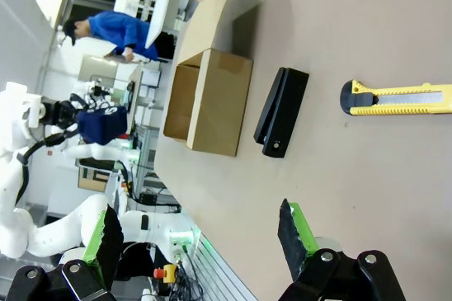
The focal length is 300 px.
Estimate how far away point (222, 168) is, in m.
0.589
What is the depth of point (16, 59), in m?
3.853
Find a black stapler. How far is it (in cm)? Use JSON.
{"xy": [279, 115], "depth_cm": 38.9}
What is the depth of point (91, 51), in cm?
592.2
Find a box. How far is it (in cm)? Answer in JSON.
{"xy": [207, 103], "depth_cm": 51.6}
